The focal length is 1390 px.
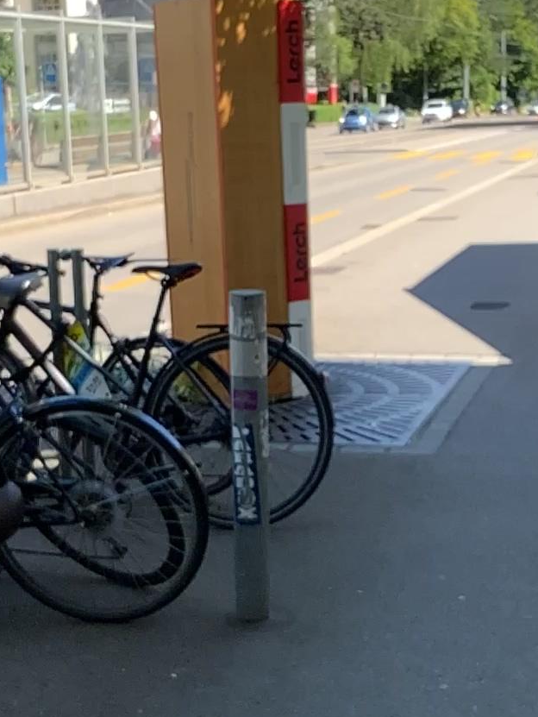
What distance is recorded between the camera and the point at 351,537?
4735mm

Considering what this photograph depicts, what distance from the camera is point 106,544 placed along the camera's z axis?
3.95 m

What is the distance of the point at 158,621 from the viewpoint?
402 centimetres

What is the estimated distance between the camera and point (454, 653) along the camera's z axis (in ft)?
12.1

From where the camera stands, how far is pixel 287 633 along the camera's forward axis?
12.7ft
